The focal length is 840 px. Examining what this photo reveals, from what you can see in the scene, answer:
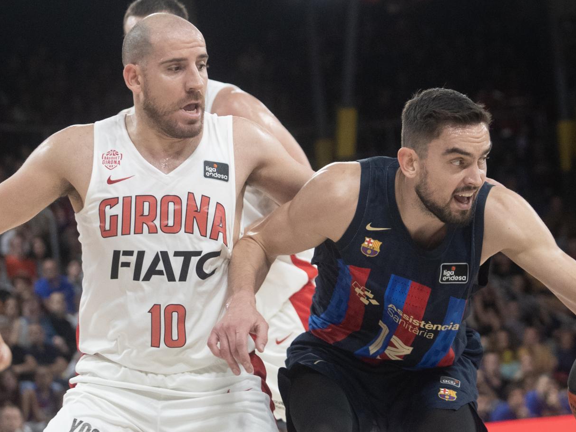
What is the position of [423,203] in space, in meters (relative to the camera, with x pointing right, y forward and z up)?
(0.53, 3.29, 0.05)

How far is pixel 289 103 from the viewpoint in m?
17.5

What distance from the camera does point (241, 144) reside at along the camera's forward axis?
360 cm

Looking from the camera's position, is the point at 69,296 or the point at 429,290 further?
the point at 69,296

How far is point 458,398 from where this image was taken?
3305 millimetres

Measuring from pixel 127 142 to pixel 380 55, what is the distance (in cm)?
1547

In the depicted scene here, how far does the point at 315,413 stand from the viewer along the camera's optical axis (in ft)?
10.5

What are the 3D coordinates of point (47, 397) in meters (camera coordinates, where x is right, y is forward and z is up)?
(-2.39, 8.32, -1.81)

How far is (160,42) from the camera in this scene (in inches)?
135

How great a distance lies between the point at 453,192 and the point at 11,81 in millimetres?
13434

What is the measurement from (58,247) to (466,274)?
334 inches

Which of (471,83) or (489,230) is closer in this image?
(489,230)

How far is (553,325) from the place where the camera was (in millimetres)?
11730

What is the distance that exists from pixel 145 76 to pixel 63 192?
59cm

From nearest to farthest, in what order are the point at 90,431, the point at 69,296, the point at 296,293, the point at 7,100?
the point at 90,431, the point at 296,293, the point at 69,296, the point at 7,100

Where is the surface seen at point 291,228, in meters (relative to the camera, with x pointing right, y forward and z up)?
(0.01, 3.46, -0.05)

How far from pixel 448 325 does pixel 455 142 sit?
29.1 inches

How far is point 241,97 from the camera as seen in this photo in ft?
14.4

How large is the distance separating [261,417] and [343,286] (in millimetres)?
625

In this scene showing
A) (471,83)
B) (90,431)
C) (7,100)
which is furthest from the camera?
(471,83)

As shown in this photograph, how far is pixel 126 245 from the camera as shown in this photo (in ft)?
10.8

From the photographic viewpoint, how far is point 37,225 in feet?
34.6
